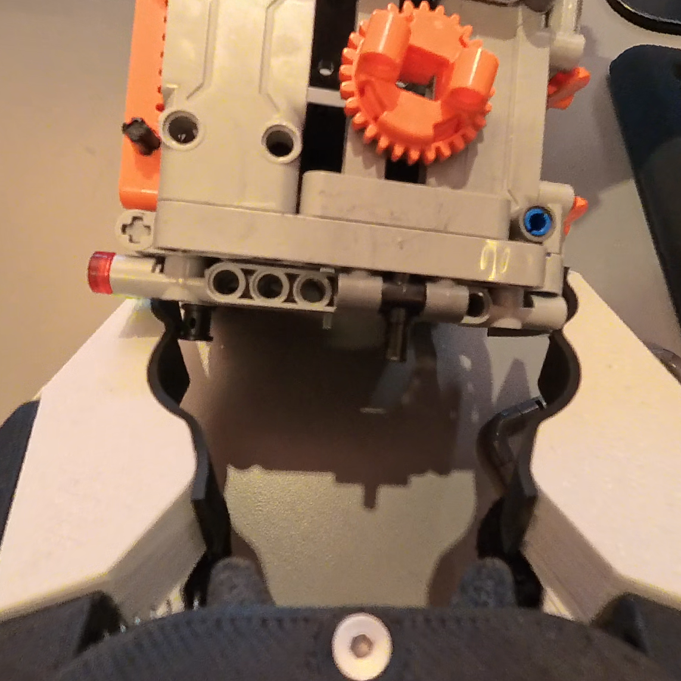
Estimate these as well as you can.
How long would a straight line from the grey brick model seen at x=350, y=65 to point x=416, y=332 be? In cm, please.
Answer:
11.5 centimeters
Report the point-to-point distance between the orange gear seen at x=418, y=81 and point x=77, y=276. In cm, please.
Answer:
14.4 centimeters
I'd like the distance from the camera to the orange gear seen at x=418, y=81. In cm, please.
Answer:
8.7 centimeters
Distance of the grey brick model seen at x=350, y=65 from the lens? In cm, please.
Answer:
8.0 centimeters
which one closer to camera, point x=625, y=317 or point x=423, y=28?
Answer:
Point x=423, y=28
